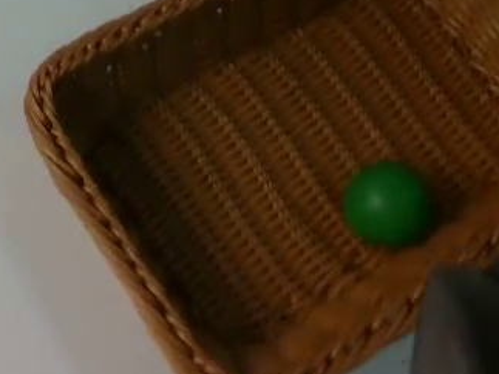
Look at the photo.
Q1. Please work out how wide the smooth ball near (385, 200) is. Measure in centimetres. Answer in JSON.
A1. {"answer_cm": 4.3}

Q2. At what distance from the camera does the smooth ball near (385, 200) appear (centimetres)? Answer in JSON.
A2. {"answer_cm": 47.2}

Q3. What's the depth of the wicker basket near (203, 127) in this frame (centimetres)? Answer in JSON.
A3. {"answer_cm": 51.2}

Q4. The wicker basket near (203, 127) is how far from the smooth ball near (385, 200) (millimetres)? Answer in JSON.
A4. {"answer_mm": 101}

